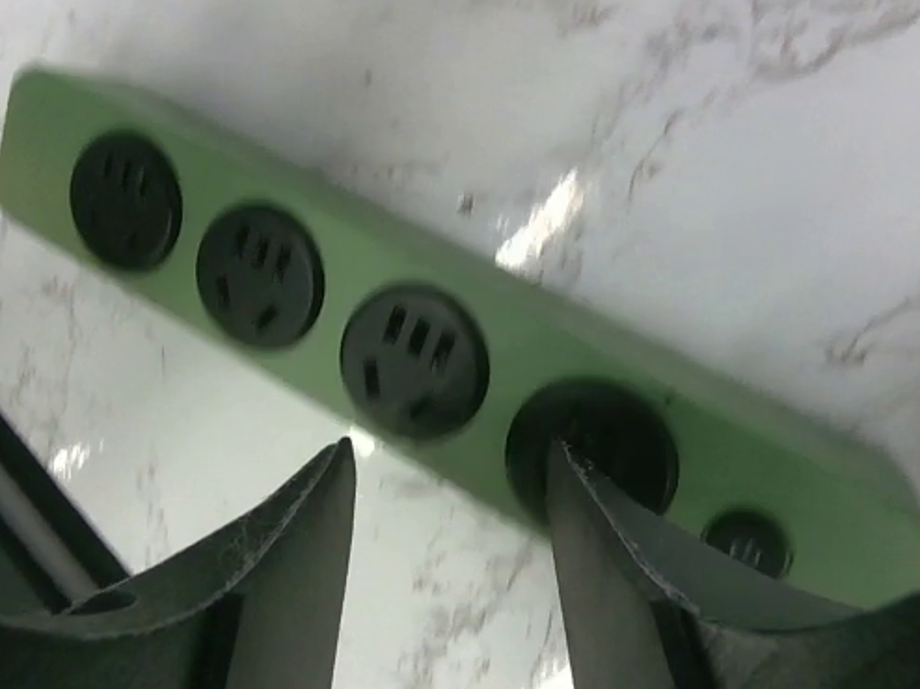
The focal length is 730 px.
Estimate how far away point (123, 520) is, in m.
0.24
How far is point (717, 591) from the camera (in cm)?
7.6
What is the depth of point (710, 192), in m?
0.17
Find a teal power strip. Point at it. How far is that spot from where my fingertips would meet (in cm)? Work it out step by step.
Where the fingertips would meet: at (449, 463), depth ≈ 14.9 cm
Teal power strip: at (92, 144), depth ≈ 19.0 cm
Ahead = object depth − fingertip depth = 19.0 − 14.9 = 4.1 cm
Right of the fingertips ≈ -9.5 cm
Down from the fingertips ≈ -7.8 cm
Straight-line distance = √(ahead² + right² + down²) = √(4.1² + (-9.5)² + (-7.8)²) = 13.0 cm
